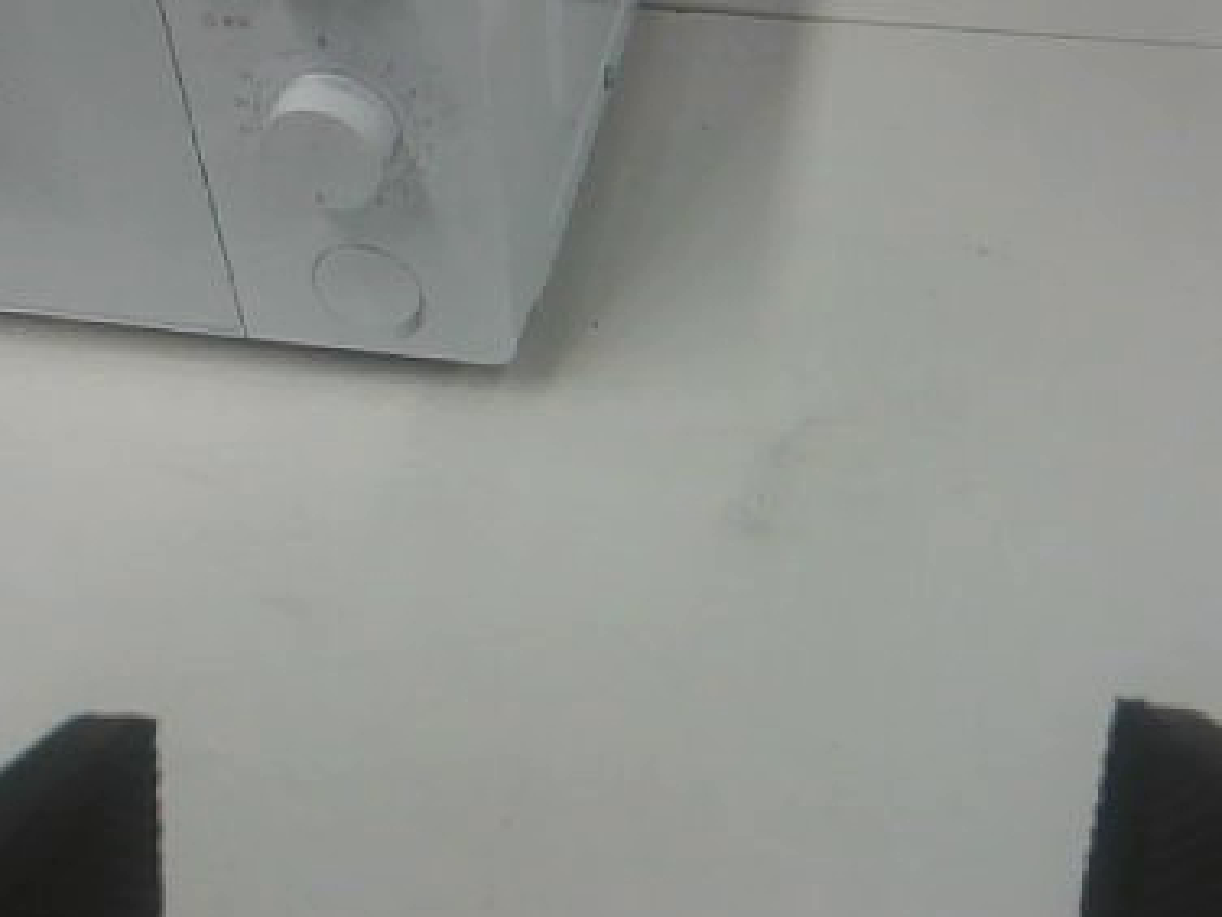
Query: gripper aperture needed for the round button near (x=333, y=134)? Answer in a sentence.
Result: The span of the round button near (x=333, y=134) from edge to edge is 3.5 centimetres.
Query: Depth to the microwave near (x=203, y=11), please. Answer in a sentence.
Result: Seen from the camera, the microwave near (x=203, y=11) lies at a depth of 45.4 centimetres.
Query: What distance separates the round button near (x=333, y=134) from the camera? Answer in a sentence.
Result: Measured from the camera, the round button near (x=333, y=134) is 45.5 centimetres away.
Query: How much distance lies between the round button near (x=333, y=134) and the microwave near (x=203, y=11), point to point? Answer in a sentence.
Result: From the round button near (x=333, y=134) to the microwave near (x=203, y=11) it is 4.9 centimetres.
